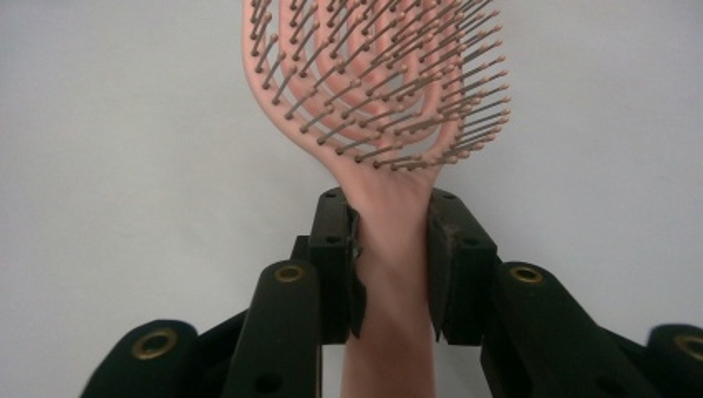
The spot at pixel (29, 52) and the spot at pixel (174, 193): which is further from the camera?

The spot at pixel (29, 52)

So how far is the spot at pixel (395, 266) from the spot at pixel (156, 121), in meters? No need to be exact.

0.17 m

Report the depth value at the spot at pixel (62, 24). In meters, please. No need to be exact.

0.23 m

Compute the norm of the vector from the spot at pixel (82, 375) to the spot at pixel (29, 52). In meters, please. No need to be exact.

0.20 m

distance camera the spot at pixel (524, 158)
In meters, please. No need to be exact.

0.19 m

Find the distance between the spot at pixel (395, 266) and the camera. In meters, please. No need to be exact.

0.08 m

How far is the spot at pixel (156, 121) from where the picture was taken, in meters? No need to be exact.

0.19 m

